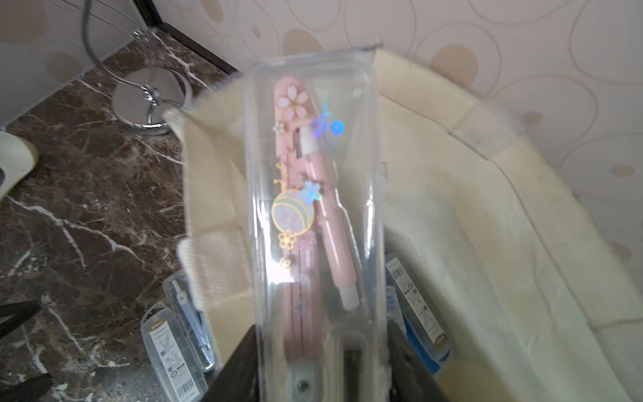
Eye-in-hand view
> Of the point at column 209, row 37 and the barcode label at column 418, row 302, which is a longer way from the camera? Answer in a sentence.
Seen from the camera, of the point at column 209, row 37 and the barcode label at column 418, row 302 the further one is the point at column 209, row 37.
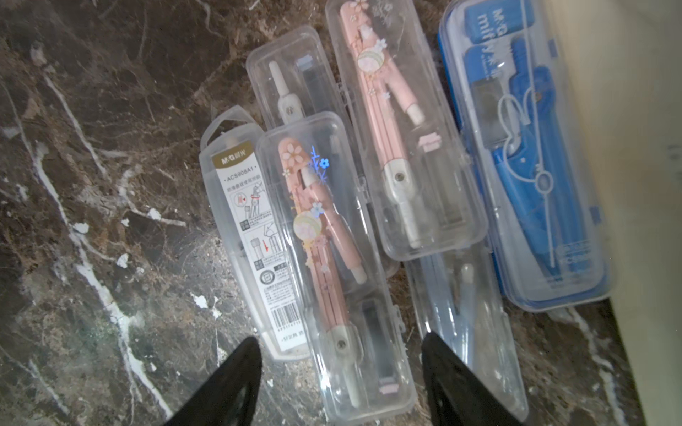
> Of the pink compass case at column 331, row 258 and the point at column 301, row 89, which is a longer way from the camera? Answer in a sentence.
Seen from the camera, of the pink compass case at column 331, row 258 and the point at column 301, row 89 the further one is the point at column 301, row 89.
